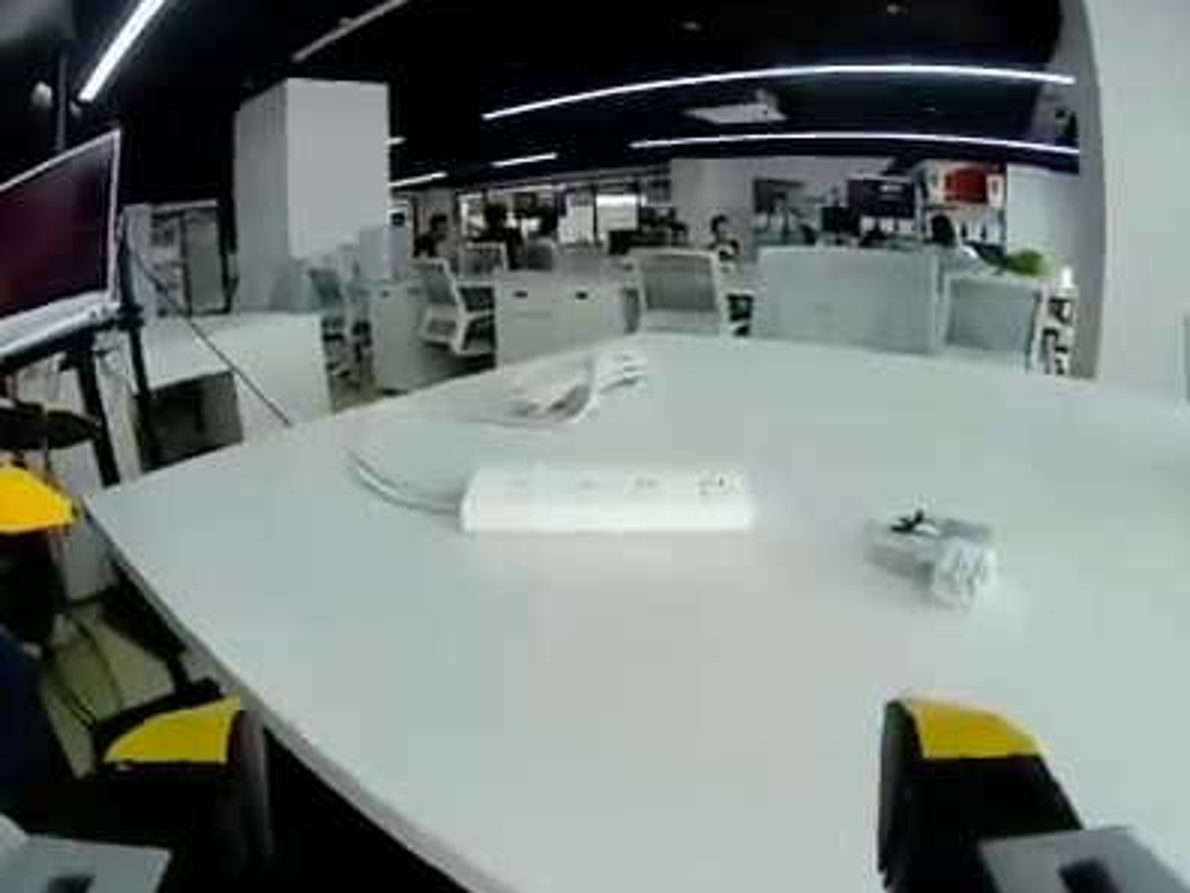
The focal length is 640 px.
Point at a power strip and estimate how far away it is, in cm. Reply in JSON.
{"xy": [511, 498], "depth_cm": 44.5}
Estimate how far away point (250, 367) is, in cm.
205.5
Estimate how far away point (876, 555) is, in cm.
37.7
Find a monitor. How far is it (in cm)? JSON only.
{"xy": [52, 214], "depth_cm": 61.8}
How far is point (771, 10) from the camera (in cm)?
332.8
